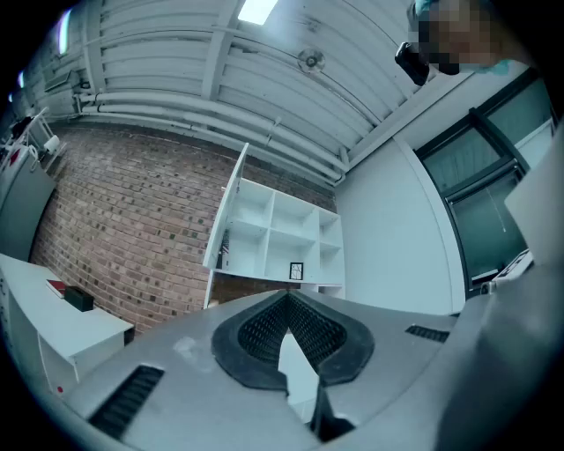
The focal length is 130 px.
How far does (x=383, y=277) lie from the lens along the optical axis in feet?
3.29

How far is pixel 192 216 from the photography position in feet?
3.05

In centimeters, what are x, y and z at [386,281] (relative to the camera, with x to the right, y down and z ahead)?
(92.1, 51.3, 97.0)

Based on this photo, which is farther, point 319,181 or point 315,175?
point 319,181

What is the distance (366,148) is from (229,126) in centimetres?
154.9

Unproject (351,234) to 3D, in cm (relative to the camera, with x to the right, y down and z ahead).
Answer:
(79.6, 12.1, 147.5)

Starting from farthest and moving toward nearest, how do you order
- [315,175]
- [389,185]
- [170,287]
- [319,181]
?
1. [319,181]
2. [315,175]
3. [389,185]
4. [170,287]

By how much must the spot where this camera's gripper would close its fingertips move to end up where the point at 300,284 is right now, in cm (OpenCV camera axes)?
(13.8, 48.6, 102.8)

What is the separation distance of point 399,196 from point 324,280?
1083 millimetres

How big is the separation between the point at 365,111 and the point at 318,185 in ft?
3.66

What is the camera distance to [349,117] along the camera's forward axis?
3.987 feet

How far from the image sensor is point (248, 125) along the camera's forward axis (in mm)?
1212

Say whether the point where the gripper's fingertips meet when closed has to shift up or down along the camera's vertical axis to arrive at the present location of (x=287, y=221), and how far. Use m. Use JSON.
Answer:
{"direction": "up", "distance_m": 0.081}

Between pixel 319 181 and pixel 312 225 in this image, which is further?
pixel 319 181

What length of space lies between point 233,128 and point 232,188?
37.31 inches

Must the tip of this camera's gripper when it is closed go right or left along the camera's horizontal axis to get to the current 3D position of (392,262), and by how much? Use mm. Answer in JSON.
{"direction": "right", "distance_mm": 963}

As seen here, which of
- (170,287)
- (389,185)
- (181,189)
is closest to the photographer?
(170,287)

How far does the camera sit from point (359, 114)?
3.814 ft

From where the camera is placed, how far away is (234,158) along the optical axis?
4.289 ft

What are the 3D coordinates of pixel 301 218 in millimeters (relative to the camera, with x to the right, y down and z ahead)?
(178, -65, 1306)

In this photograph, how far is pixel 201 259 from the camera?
0.86 m

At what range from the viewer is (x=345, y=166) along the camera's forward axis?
4.638 feet

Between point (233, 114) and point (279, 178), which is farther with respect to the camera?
point (279, 178)

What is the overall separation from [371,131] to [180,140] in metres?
2.23

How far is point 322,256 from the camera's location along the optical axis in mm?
1234

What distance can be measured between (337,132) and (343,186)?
72.9 cm

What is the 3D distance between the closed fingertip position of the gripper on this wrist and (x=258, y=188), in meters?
0.93
